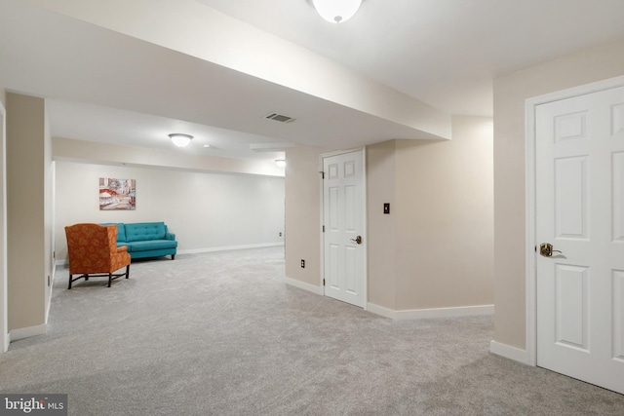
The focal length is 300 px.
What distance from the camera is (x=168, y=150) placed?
252 inches

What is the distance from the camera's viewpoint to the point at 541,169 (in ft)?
7.88

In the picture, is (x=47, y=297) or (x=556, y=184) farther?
(x=47, y=297)

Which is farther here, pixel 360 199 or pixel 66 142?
pixel 66 142

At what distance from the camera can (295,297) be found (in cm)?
436

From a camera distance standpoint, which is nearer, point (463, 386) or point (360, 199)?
point (463, 386)

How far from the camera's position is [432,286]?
364cm

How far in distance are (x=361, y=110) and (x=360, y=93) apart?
15 cm

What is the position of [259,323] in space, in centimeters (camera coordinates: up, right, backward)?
(-129, -58, -334)

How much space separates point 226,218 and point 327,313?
631cm

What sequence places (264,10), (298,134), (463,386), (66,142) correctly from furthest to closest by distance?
1. (66,142)
2. (298,134)
3. (463,386)
4. (264,10)

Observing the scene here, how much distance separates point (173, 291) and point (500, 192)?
453 cm

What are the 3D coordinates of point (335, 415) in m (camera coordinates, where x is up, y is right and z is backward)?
(-1.26, 0.14, -1.83)

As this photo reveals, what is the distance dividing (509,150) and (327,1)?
2.00 meters

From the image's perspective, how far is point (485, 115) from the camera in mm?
3701

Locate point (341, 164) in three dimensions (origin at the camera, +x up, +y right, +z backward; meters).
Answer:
(0.63, 0.42, -4.30)

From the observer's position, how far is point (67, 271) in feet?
20.1

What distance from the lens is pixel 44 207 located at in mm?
3113

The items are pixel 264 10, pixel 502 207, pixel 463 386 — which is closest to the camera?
pixel 264 10

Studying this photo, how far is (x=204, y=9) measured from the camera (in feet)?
5.70

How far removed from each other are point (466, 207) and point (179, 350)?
3.51m

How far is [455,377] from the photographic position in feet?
7.39

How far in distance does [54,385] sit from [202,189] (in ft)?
23.2
